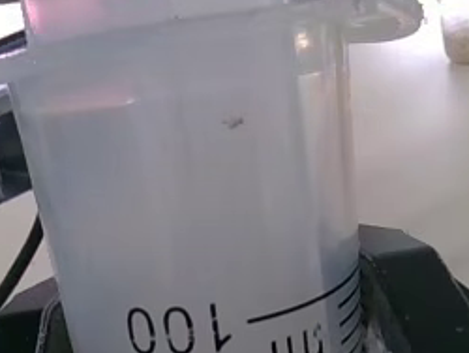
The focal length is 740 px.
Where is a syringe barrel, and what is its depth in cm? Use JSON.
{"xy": [186, 141], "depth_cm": 6.7}
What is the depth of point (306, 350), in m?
0.07
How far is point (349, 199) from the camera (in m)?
0.08
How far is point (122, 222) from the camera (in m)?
0.07
